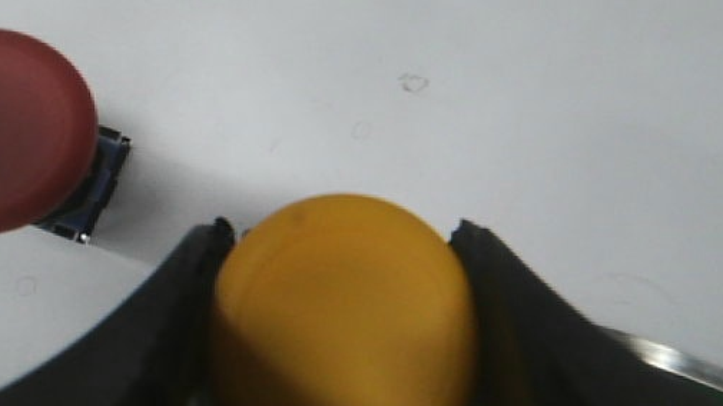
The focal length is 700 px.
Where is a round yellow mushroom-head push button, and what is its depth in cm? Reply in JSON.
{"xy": [344, 320], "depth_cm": 9.6}
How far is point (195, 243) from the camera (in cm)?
10.3
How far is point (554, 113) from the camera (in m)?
0.235
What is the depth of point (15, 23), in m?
0.209
